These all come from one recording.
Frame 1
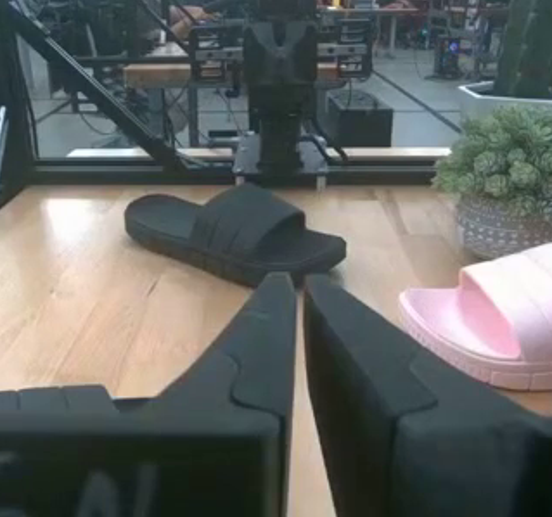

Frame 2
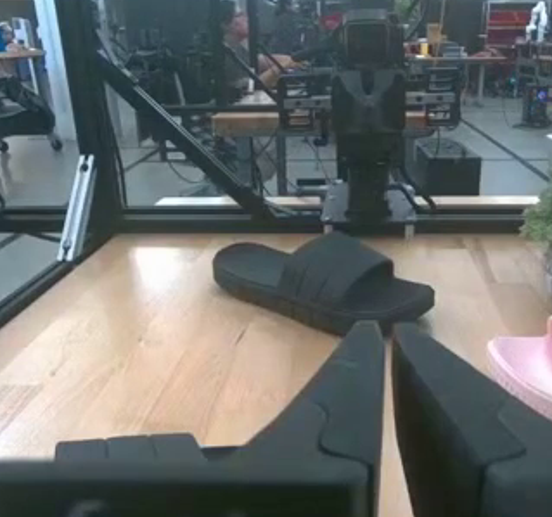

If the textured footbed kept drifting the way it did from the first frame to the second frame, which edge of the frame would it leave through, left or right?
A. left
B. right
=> B
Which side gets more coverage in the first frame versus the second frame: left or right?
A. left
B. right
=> B
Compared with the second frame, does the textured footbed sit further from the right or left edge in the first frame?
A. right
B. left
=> A
